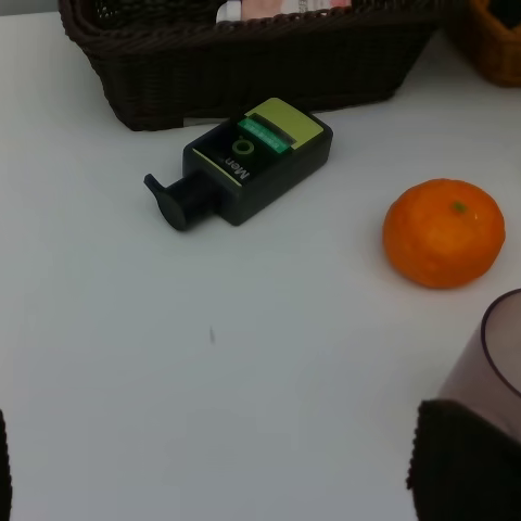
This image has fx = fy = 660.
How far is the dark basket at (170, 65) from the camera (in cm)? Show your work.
Physical span ~ 24.5 cm
Edge pixels: (92, 65), (411, 65)
Apparent span = 411 - 92 = 319 px
Distance = focal length * physical span / apparent span = 660 * 24.5 / 319 = 50.7 cm
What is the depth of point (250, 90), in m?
0.510
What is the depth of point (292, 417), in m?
0.381
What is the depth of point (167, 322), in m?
0.422
